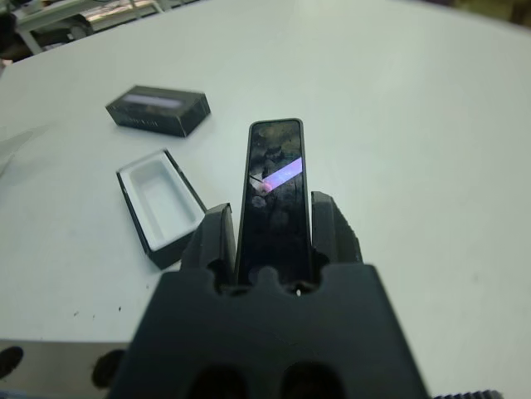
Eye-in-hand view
1. How long would the box near <174, 112> be if I held it up to a ruler (millimetres)?
120 millimeters.
2. Could you estimate how far the box near <174, 112> is from the camera (millimetres)?
263 millimeters.
